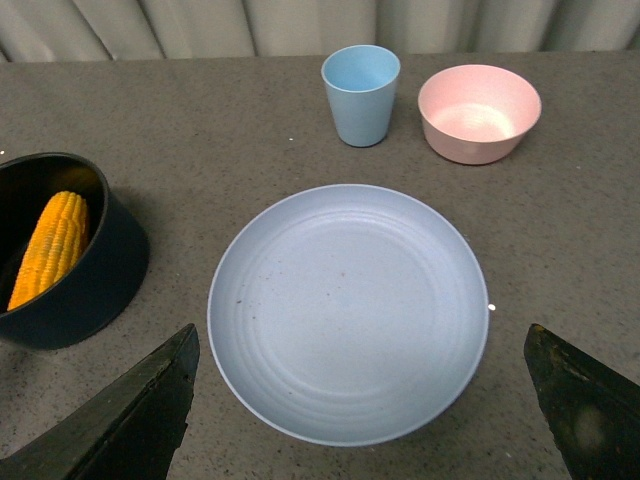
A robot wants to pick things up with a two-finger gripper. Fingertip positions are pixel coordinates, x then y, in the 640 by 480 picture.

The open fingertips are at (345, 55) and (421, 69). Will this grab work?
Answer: No

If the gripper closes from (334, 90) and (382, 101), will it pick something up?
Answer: No

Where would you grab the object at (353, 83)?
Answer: [[318, 94], [404, 88]]

